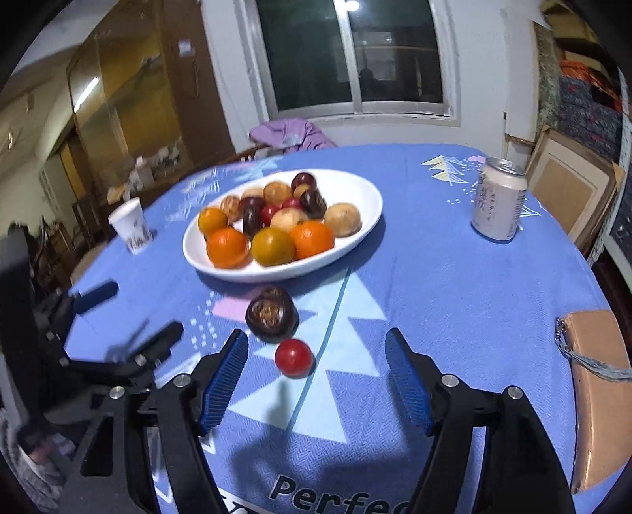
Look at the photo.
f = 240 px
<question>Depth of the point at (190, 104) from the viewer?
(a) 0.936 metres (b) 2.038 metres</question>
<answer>(a) 0.936 metres</answer>
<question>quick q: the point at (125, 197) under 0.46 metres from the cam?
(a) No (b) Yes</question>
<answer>(a) No</answer>
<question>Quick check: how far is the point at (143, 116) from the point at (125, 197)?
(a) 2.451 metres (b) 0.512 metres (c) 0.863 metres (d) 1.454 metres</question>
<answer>(b) 0.512 metres</answer>
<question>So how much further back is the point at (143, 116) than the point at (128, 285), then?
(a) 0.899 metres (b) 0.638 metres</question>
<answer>(b) 0.638 metres</answer>
